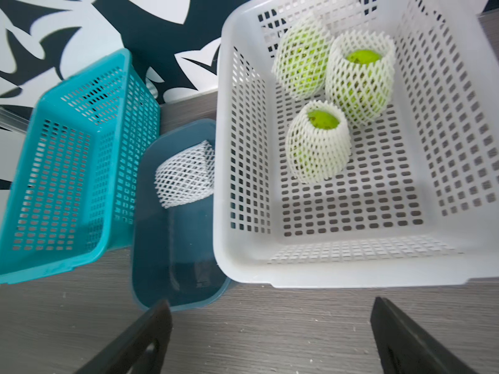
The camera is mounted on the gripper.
How far must I translate sideways so my jaws align with the bumpy bright green custard apple at (304, 45)?
=> 3.4 cm right.
State the lateral offset of the white basket at (438, 208) with respect to the gripper tips.
=> 18.0 cm right.
Teleop check: in the wrist view, should I jog up or down to line up with the bumpy bright green custard apple at (304, 45), and how far?
=> 12.1 cm up.
